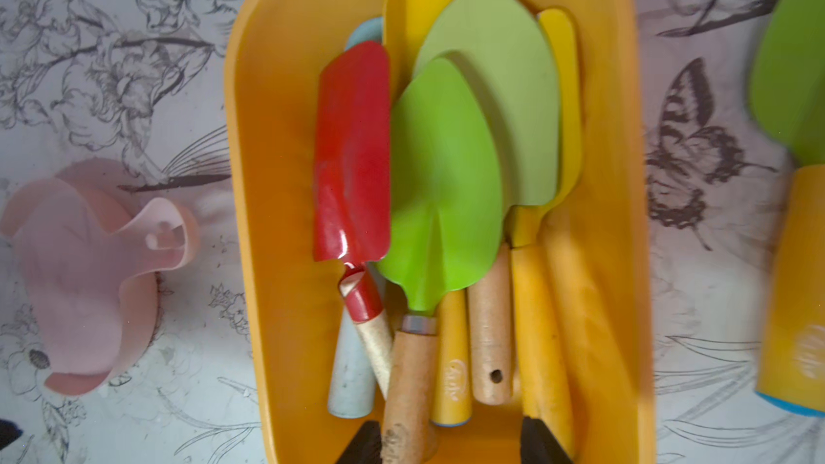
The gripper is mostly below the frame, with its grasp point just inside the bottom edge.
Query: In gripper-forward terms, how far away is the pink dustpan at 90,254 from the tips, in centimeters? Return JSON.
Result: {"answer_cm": 15}
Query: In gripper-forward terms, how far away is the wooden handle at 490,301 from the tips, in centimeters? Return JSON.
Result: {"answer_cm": 8}
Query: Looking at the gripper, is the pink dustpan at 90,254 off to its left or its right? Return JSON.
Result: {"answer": "left"}
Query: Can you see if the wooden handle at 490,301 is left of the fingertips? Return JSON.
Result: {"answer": false}
